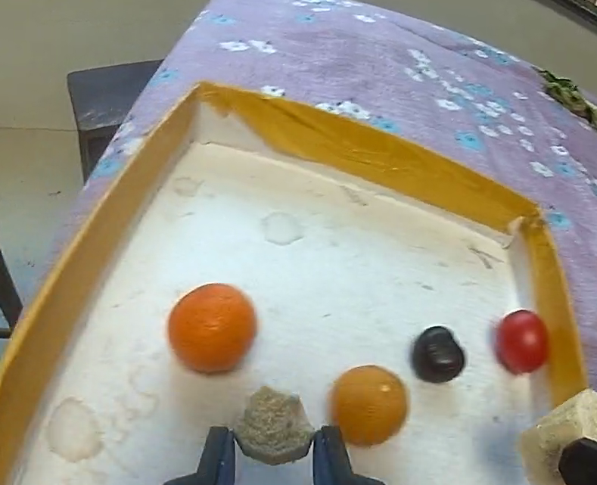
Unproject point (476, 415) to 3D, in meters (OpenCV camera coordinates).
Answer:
(0.088, 0.080, 0.202)

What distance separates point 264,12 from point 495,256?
39.0cm

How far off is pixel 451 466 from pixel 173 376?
12.7 cm

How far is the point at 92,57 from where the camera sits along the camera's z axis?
129.3 centimetres

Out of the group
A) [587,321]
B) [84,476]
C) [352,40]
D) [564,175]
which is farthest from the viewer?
[352,40]

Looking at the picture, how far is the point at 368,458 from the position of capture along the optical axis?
174mm

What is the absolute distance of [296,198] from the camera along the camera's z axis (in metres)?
0.27

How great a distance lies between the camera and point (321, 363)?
0.20m

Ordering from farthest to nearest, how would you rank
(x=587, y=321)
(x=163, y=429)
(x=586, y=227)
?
1. (x=586, y=227)
2. (x=587, y=321)
3. (x=163, y=429)

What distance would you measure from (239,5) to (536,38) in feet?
3.65

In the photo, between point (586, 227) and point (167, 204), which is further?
point (586, 227)

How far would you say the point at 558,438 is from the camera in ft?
0.44

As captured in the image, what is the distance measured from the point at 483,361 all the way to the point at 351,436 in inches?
3.95

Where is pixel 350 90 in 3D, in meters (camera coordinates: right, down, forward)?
(0.048, -0.138, 0.404)

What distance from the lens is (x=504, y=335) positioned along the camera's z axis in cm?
22.2

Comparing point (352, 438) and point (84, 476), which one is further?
point (352, 438)

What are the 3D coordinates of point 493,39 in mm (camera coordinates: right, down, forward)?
(586, -631, 1228)

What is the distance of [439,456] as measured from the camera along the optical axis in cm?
18.2

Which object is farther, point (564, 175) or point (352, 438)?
point (564, 175)

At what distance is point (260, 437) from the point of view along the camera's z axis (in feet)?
0.37

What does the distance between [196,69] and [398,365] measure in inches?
11.41

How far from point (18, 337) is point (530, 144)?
47.7cm

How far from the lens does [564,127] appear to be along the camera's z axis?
1.685 feet
